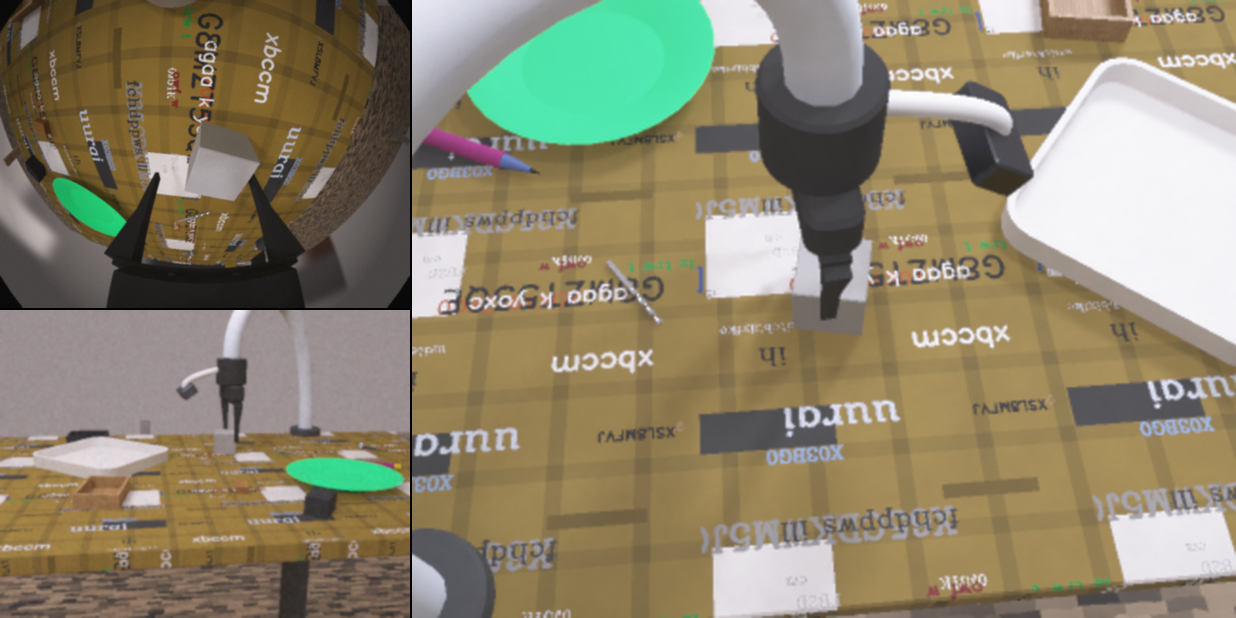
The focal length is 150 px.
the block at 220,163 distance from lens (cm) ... 12
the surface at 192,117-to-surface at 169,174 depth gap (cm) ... 4
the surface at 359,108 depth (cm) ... 13
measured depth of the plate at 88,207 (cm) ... 26
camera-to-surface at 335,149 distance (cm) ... 17
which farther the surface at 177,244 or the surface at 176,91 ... surface at 177,244
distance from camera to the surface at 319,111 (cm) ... 14
